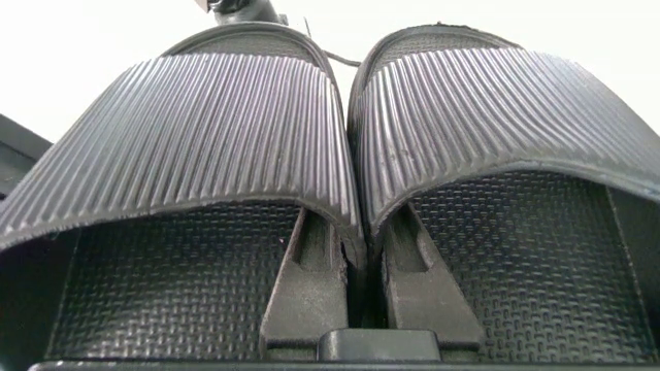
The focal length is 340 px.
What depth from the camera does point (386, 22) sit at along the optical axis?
3.033ft

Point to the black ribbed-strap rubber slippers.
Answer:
[248, 113]
